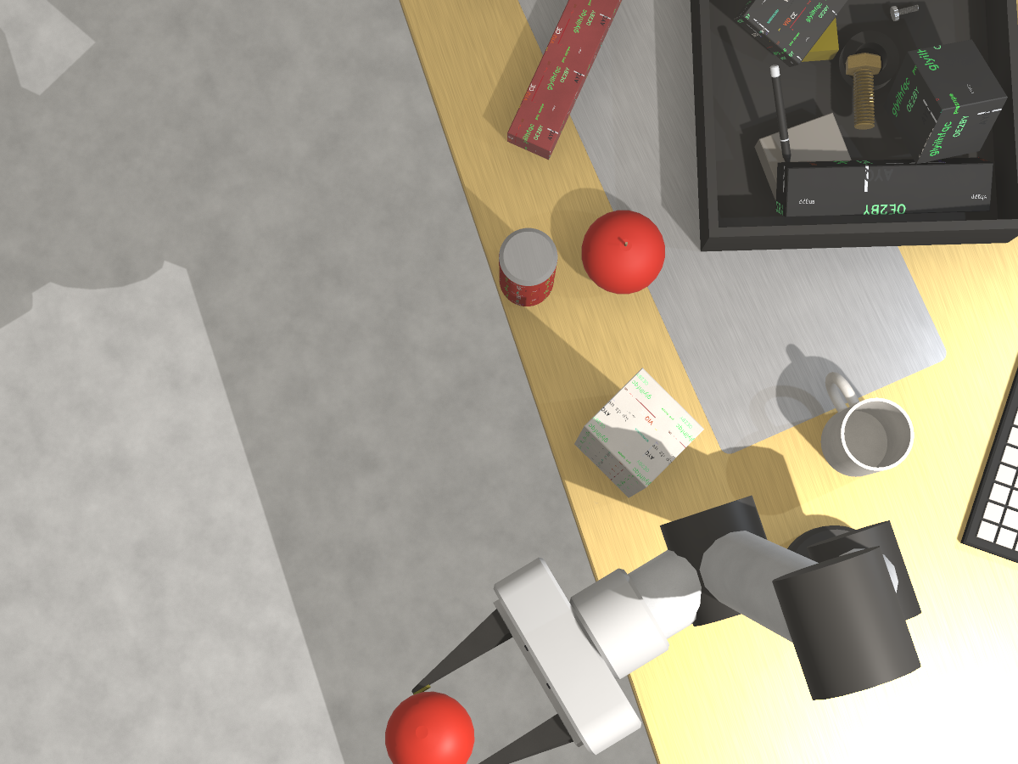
Physically, the box at pixel [883, 187] is about 0.2 meters in length.
